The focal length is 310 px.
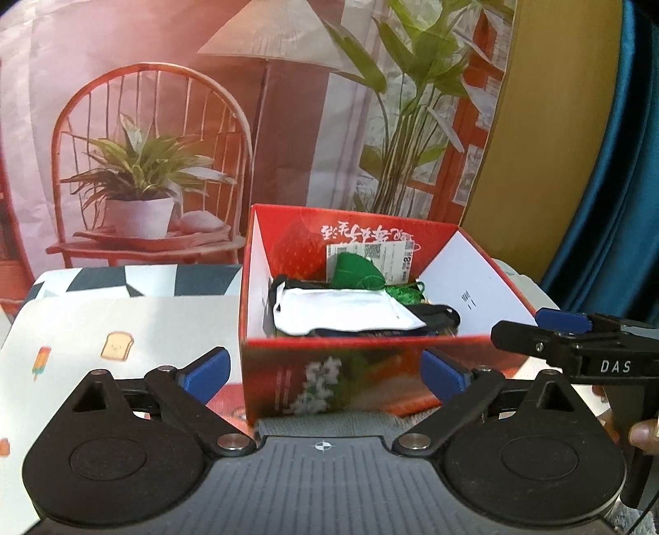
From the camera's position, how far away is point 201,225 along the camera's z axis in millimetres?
561

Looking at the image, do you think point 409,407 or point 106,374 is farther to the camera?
point 409,407

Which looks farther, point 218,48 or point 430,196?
point 430,196

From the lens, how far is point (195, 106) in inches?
16.59

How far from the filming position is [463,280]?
39.2 cm

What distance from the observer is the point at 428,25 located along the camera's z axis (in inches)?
16.00

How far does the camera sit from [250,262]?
0.276 meters

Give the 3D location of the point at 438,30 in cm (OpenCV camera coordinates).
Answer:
(21.9, -47.1, 41.4)

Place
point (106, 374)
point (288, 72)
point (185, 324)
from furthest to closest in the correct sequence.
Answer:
point (288, 72) → point (185, 324) → point (106, 374)

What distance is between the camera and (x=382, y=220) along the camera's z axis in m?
0.409

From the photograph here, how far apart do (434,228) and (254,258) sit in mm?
266

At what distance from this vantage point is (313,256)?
0.423 metres

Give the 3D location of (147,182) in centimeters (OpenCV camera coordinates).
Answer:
(-31.9, -17.3, 47.2)

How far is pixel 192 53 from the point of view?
1.187 ft

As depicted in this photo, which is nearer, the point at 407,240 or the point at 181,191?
the point at 407,240

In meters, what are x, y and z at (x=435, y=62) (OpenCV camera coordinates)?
(0.214, -0.413, 0.457)

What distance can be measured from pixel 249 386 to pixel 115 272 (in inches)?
13.73

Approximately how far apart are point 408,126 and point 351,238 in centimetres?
29.8

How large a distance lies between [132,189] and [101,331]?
285 mm

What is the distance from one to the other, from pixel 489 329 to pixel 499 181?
0.470m

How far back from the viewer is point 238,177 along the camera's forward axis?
52.5 cm

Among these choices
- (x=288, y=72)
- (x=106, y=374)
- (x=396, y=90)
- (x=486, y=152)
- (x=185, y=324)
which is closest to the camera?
(x=106, y=374)

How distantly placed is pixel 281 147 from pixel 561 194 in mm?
653
